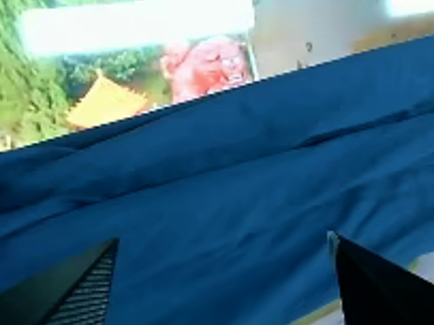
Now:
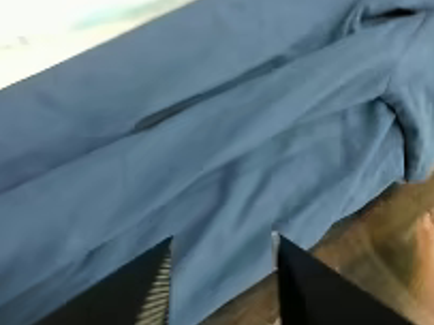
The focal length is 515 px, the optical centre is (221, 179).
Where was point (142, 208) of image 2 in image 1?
[296, 208]
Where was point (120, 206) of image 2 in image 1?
[282, 202]
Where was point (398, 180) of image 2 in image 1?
out of view
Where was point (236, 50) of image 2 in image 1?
[378, 99]
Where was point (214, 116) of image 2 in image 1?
[358, 147]
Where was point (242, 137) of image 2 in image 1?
[375, 169]
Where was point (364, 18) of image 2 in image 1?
out of view
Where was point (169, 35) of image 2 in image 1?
[336, 77]
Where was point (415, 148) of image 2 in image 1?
out of view
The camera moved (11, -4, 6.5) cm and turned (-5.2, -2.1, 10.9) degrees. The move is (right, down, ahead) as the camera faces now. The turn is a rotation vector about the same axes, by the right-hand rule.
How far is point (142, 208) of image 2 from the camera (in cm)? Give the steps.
Match in image 1: (296, 208)
Lens distortion: small
Without the rotation = (296, 208) rotated by (5.2, 2.1, -10.9) degrees = (315, 145)
Parallax in x = 315 - 142 = 173 px
Pixels from centre = 315 - 221 = 94 px
Depth = (focal length * move right - pixels from centre * move ahead) / parallax = (515 * 11 - 94 * 6.5) / 173 = (5665 - 611) / 173 = 5054 / 173 = 29.2 cm
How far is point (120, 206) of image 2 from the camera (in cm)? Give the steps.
Match in image 1: (282, 202)
Lens distortion: small
Without the rotation = (282, 202) rotated by (5.2, 2.1, -10.9) degrees = (300, 142)
Parallax in x = 300 - 120 = 180 px
Pixels from centre = 300 - 221 = 79 px
Depth = (focal length * move right - pixels from centre * move ahead) / parallax = (515 * 11 - 79 * 6.5) / 180 = (5665 - 513.5) / 180 = 5151.5 / 180 = 28.6 cm
